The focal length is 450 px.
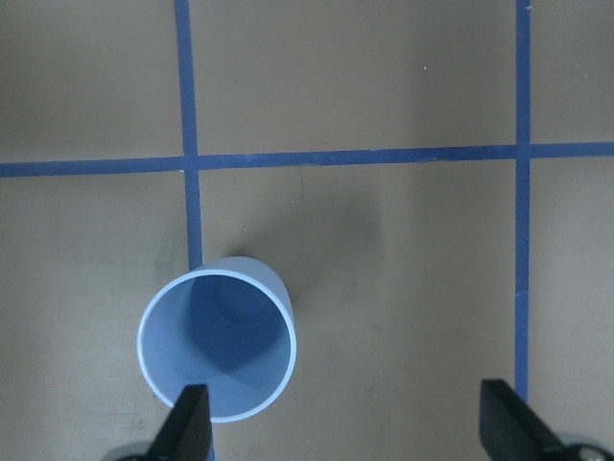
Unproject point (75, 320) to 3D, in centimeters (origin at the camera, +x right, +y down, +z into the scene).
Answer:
(-17.2, 6.6, 32.7)

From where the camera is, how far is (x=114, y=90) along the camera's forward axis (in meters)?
0.31

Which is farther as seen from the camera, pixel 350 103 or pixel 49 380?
pixel 49 380

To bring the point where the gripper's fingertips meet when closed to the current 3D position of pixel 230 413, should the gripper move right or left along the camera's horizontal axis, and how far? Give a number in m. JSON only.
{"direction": "left", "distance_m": 0.052}

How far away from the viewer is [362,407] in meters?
0.34

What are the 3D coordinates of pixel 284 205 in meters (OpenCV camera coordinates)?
(-0.018, -0.018, 0.318)

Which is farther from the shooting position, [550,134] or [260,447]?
[260,447]

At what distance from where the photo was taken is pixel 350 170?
0.32 m

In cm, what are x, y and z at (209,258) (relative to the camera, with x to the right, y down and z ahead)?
(-7.2, 2.0, 32.2)

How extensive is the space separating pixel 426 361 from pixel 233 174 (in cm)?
19.7

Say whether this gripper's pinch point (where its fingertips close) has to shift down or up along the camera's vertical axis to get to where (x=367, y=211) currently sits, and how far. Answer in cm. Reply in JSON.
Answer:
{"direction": "up", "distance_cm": 7.1}

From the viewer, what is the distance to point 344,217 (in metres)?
0.32

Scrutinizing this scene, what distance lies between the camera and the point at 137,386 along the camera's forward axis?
333 mm

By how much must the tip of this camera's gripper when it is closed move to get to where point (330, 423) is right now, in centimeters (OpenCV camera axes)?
(0.4, 8.7, 17.6)

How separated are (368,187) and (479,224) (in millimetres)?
84

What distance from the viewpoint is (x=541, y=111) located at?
0.31 metres

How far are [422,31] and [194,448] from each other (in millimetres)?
289

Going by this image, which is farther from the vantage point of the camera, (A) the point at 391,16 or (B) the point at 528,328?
(B) the point at 528,328

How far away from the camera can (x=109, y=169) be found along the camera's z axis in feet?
1.03

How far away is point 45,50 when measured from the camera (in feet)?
1.00

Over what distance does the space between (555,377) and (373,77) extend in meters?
0.26

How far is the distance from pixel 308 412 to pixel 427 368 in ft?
0.31

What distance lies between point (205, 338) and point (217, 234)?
7.4 cm

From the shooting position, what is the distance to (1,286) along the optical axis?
324 millimetres

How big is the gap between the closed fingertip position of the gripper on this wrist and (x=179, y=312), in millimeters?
144
